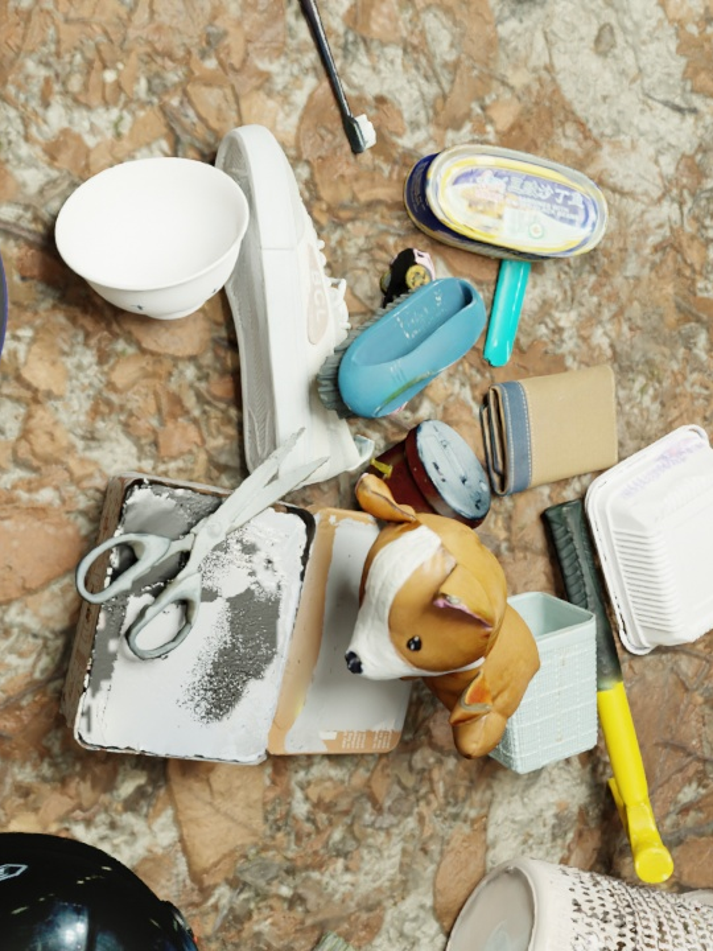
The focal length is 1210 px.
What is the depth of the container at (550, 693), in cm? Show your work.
Edge pixels: (546, 592), (522, 773)
Real span across the line of sight ≈ 14.2 cm
Span in pixels = sqrt((546 - 522)^2 + (773 - 592)^2) = 183 px
Distance = focal length * real span / span in pixels = 1210 * 14.2 / 183 = 93.9 cm
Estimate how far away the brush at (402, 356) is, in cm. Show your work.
Edge pixels: (328, 409), (473, 286)
Real span across the line of sight ≈ 12.4 cm
Span in pixels = sqrt((473 - 328)^2 + (409 - 286)^2) = 190 px
Distance = focal length * real span / span in pixels = 1210 * 12.4 / 190 = 79.0 cm
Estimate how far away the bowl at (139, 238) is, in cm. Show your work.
Edge pixels: (53, 230), (246, 230)
Real span across the line of sight ≈ 12.2 cm
Span in pixels = 246 - 53 = 193 px
Distance = focal length * real span / span in pixels = 1210 * 12.2 / 193 = 76.5 cm
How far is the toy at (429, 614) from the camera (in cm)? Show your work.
Edge pixels: (367, 473), (483, 756)
Real span across the line of sight ≈ 20.0 cm
Span in pixels = sqrt((483 - 367)^2 + (756 - 473)^2) = 306 px
Distance = focal length * real span / span in pixels = 1210 * 20.0 / 306 = 79.1 cm
